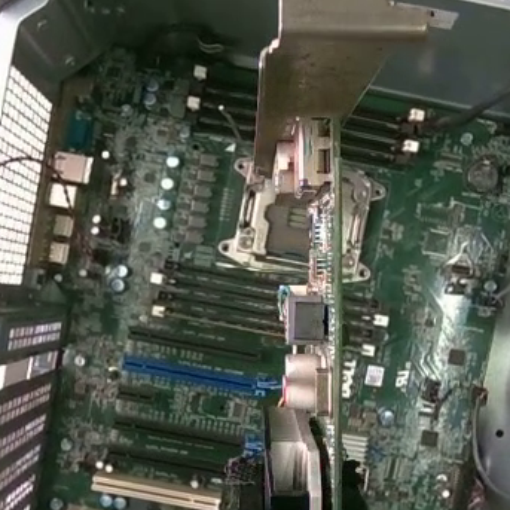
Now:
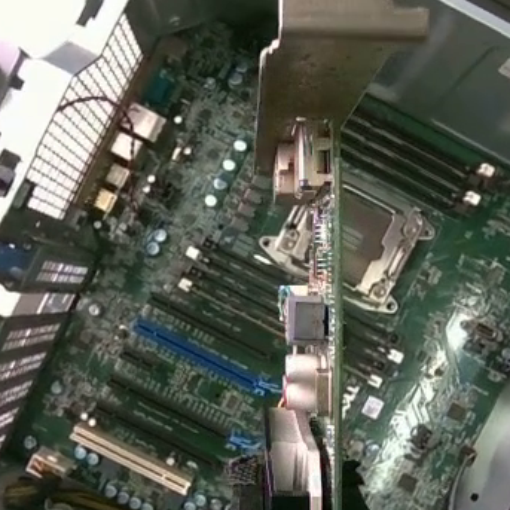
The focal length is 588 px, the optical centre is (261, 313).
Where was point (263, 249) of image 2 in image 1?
[224, 254]
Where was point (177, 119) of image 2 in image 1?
[105, 154]
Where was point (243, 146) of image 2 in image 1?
[175, 161]
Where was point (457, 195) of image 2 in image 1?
[395, 147]
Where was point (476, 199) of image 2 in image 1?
[415, 146]
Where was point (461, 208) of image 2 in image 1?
[403, 159]
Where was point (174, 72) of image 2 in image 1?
[89, 109]
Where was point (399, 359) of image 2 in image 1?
[385, 322]
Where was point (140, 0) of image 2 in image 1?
[28, 53]
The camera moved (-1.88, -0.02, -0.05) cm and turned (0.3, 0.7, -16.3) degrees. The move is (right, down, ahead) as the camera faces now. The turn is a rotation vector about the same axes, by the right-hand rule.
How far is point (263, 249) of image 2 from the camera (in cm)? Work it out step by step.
Same point in image 1: (224, 254)
Lens distortion: small
Corrected for the turn = (224, 254) rotated by (-0.3, -0.7, 16.3) degrees = (235, 248)
Disparity in x = 235 − 263 = -28 px
Pixels from centre = 235 − 261 = -26 px
Depth = (focal length × move right − pixels from centre × move ahead) ÷ disparity = (588 × (-1.88) − (-26) × (-0.05)) ÷ (-28) = (-1105.44 − 1.3) ÷ (-28) = -1106.74 ÷ (-28) = 39.5 cm
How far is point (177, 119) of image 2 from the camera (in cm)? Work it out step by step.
Same point in image 1: (105, 154)
Lens distortion: small
Corrected for the turn = (105, 154) rotated by (-0.3, -0.7, 16.3) degrees = (148, 118)
Disparity in x = 148 − 177 = -29 px
Pixels from centre = 148 − 261 = -113 px
Depth = (focal length × move right − pixels from centre × move ahead) ÷ disparity = (588 × (-1.88) − (-113) × (-0.05)) ÷ (-29) = (-1105.44 − 5.65) ÷ (-29) = -1111.09 ÷ (-29) = 38.3 cm
